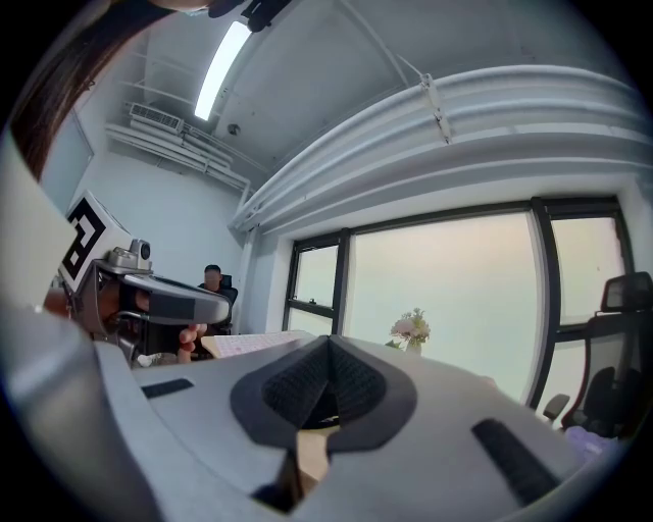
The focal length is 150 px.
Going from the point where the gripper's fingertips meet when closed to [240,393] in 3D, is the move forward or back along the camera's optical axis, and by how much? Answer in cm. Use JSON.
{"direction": "back", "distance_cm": 6.5}

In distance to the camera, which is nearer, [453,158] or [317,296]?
[453,158]

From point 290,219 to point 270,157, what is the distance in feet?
4.933

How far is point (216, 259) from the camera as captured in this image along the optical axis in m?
2.263

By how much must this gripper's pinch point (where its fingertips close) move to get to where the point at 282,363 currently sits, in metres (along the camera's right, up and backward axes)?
(-0.018, -0.001, 0.037)

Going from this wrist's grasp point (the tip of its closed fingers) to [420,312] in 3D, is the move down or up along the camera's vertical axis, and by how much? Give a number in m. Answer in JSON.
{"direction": "down", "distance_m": 0.177}

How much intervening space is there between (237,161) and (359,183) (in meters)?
2.481

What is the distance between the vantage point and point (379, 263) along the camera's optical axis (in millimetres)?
1413

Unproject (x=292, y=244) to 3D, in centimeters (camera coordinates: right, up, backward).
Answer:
(-56.8, 23.1, -226.5)

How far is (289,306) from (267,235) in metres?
1.188

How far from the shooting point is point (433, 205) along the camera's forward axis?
39.64 inches

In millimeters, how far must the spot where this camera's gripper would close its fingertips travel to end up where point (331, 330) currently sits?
1515

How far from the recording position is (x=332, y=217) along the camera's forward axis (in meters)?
1.459

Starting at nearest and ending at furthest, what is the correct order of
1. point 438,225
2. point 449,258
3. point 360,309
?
point 449,258 → point 438,225 → point 360,309

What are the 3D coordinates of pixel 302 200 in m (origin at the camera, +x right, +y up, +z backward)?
(-0.293, 0.626, -1.555)

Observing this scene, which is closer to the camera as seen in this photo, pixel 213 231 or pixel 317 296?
pixel 317 296

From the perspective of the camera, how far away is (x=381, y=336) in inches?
48.37

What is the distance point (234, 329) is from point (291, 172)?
235.2 centimetres

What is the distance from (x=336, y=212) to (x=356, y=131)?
0.768 m

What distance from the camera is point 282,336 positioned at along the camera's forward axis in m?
1.054

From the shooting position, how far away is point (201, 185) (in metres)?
2.068

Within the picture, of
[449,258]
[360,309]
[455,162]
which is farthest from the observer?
[360,309]

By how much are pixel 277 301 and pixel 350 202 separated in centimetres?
156.4

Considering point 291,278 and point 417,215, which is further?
point 291,278

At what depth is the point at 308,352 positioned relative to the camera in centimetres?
8.6

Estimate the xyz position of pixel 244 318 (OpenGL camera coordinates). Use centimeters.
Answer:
(-138.4, -95.3, -221.1)

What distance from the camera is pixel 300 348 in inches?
3.60
